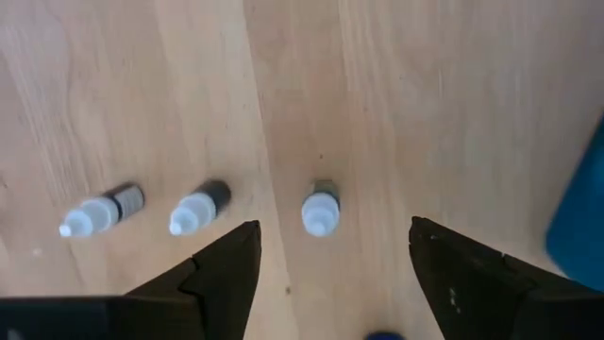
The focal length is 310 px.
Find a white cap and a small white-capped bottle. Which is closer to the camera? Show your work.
White cap: at (319, 208), depth ≈ 13.4 cm
Small white-capped bottle: at (109, 208), depth ≈ 15.6 cm
Depths: 13.4 < 15.6
Answer: white cap
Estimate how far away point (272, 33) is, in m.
0.15
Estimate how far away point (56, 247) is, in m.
0.19
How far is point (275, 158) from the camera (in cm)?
16.9
